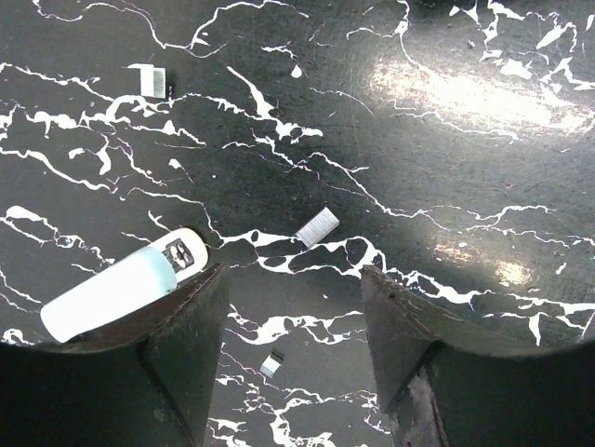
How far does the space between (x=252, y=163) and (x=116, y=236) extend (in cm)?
10.7

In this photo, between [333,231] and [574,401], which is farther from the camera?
[333,231]

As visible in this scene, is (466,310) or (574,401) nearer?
(574,401)

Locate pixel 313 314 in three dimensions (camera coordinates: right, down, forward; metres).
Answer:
(0.009, 0.055, 0.230)

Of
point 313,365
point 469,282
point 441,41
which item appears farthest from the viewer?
point 313,365

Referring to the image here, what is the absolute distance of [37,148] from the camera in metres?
0.234

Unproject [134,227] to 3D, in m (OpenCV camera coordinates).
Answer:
(-0.108, 0.000, 0.236)

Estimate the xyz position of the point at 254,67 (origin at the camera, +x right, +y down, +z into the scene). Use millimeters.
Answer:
(-25, -88, 200)

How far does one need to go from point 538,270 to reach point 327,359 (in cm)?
13.6

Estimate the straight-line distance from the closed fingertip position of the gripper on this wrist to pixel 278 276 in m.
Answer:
0.080

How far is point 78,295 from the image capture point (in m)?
0.200

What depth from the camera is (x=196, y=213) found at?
0.226 meters

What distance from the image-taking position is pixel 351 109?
0.197 meters

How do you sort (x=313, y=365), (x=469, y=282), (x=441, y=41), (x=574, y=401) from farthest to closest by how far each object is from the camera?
(x=313, y=365) → (x=469, y=282) → (x=441, y=41) → (x=574, y=401)

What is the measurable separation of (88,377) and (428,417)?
66mm

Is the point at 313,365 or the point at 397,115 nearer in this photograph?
the point at 397,115

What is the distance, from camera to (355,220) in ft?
0.693

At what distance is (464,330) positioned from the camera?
0.272ft

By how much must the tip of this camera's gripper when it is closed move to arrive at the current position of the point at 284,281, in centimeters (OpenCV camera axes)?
(-0.7, 1.5, 7.9)

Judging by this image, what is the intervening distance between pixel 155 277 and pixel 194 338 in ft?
0.300

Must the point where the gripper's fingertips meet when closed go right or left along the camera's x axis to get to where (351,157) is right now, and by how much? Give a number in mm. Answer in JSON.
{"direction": "right", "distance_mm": 32}

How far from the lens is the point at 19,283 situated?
0.263 m

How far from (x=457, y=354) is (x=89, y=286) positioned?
193 mm

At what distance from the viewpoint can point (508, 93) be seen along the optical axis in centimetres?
18.3

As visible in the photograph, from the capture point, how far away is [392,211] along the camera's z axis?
207 mm

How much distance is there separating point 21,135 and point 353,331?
0.816 feet

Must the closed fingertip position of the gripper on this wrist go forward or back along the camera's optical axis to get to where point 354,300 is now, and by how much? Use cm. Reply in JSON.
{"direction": "forward", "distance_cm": 7.4}
